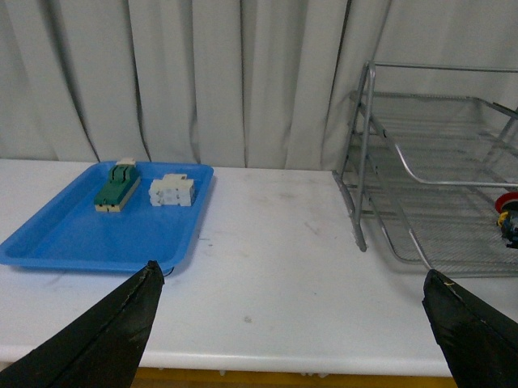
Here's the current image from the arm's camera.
Question: Is the green-and-cream block at pixel <117, 186> too wide for gripper fingers that max out at 0.04 m? Yes or no?
Answer: Yes

Question: From the blue tray at pixel <74, 234>, is the rack at pixel <362, 162> down or up in the frame?
Answer: Up

Question: Which way, left or right, should the blue tray at pixel <74, 234> be dragged across the image to reach the white terminal block at pixel <171, 191>?
Answer: Right

Question: Moving the rack at pixel <362, 162> toward the blue tray at pixel <74, 234>: is that a move to the left or to the right in this view?
Answer: Left

Question: Does the green-and-cream block at pixel <117, 186> appear to the left or to the right of the rack at pixel <362, 162> in the frame?
Answer: Left

Question: So the gripper opens to 0.14 m. Is the white terminal block at pixel <171, 191> narrow enough for it? Yes or no?
Answer: Yes

